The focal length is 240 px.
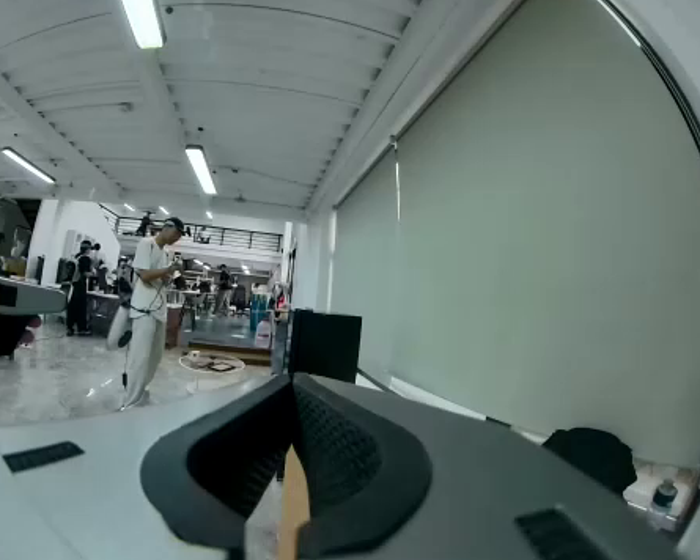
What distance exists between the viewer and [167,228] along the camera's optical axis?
149.8cm

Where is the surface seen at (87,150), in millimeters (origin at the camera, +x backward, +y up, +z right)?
(-1760, 1816, -3539)

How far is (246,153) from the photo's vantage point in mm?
2509

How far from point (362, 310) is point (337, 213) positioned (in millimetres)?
1679

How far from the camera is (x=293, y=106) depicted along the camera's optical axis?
1.841 m

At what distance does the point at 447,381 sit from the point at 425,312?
0.430 m

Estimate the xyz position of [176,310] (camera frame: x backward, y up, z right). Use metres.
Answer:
(-3.382, -0.576, -2.918)

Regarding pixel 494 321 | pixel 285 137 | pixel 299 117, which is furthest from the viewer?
pixel 285 137

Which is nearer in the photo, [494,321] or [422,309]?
[494,321]

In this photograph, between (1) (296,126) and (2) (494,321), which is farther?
(1) (296,126)

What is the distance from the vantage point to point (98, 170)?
7.400ft

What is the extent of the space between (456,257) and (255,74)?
2.006 m

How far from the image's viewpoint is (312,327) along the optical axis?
126.8 cm

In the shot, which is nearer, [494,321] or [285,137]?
[494,321]

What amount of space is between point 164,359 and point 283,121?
3473 mm

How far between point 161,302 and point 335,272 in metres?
2.149

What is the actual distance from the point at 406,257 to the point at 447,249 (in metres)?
0.398

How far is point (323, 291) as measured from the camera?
11.050ft

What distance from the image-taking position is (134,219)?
11.680 ft

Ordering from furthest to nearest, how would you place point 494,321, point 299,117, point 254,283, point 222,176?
point 254,283 > point 222,176 > point 299,117 > point 494,321

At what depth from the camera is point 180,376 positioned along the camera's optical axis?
2270 mm

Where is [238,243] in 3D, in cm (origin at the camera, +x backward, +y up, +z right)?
(-434.3, 73.5, -220.3)

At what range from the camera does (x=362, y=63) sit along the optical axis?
1449 millimetres
